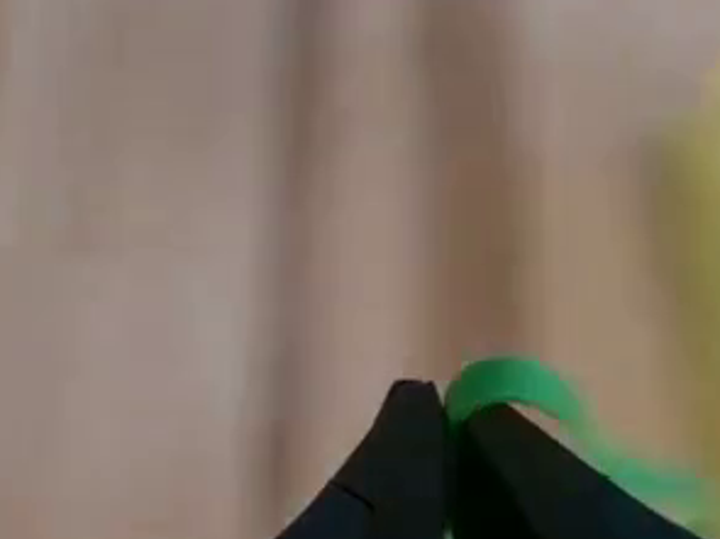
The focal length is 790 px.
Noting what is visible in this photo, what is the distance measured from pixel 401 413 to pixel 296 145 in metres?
0.164

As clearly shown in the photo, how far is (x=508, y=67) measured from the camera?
0.866ft

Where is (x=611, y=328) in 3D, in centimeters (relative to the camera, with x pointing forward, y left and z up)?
(24.8, -8.0, -1.9)

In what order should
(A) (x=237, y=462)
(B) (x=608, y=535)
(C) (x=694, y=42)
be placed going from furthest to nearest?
(C) (x=694, y=42) > (A) (x=237, y=462) > (B) (x=608, y=535)

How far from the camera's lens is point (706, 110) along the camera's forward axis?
0.893 feet

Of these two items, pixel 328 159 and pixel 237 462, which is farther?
pixel 328 159

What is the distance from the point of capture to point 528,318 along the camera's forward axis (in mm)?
245

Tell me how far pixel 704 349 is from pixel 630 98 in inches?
3.46

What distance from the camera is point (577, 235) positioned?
254 millimetres

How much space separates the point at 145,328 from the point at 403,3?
134 millimetres

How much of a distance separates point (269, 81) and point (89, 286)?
8.3cm

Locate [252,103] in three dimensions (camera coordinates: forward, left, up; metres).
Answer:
(0.246, 0.033, 0.051)

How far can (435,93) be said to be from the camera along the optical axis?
0.845 feet

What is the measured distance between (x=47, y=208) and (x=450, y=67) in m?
0.133

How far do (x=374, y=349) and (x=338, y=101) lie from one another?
0.261 feet

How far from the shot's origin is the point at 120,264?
22.9 centimetres

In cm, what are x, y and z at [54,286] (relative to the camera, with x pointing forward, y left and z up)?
(22.4, 8.5, -0.5)

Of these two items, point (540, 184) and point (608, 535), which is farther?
point (540, 184)

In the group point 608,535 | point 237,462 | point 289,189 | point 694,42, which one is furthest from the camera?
point 694,42

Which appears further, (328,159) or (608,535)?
(328,159)

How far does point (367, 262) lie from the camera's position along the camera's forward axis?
241 mm

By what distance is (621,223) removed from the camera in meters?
0.257

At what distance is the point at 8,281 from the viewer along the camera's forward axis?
8.76 inches
